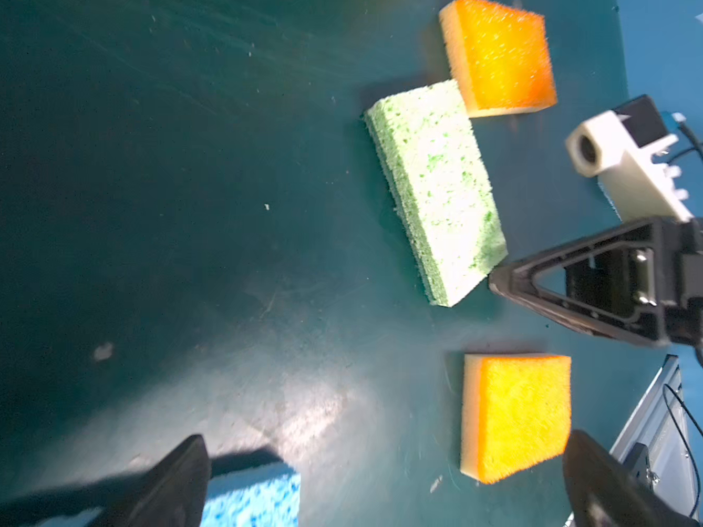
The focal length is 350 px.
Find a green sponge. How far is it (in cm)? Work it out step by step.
Position in the image: (419, 123)
Edge pixels: (407, 91), (476, 284)
Apparent size = √((476 - 407)² + (284 - 91)²) = 205 px
Real size ≈ 11.4 cm
Depth = focal length × real size / apparent size = 350 × 11.4 / 205 = 19.5 cm
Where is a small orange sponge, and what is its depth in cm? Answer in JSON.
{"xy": [517, 390], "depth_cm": 24.2}
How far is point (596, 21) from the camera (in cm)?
43.0
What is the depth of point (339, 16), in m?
0.19
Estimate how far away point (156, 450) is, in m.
0.13
